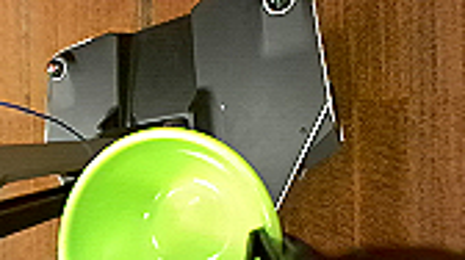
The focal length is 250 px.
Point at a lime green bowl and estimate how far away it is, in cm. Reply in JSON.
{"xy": [167, 200], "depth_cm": 16.7}
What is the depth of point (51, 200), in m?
0.330
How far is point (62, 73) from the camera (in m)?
0.605
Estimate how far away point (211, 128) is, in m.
0.461
